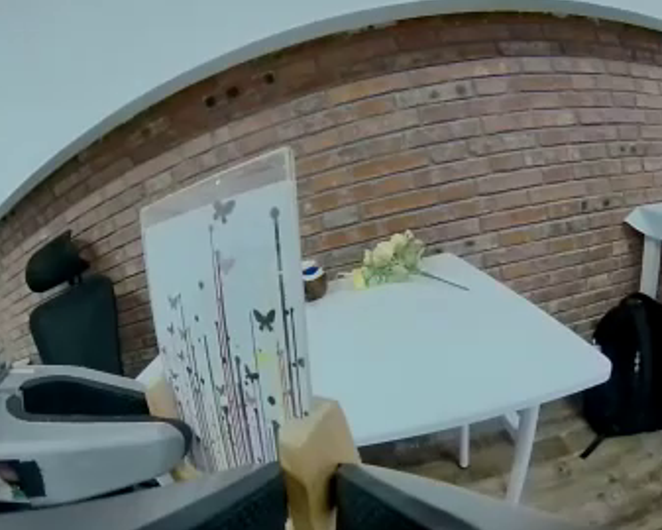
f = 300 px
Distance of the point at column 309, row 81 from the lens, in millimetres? 832 mm
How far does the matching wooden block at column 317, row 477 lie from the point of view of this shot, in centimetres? 8.8 cm
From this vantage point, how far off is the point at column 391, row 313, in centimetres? 54.6 cm
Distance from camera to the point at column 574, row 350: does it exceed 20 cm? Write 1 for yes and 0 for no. 1
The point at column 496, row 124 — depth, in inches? 32.7 in
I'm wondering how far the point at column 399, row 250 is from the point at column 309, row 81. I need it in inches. 22.2 in
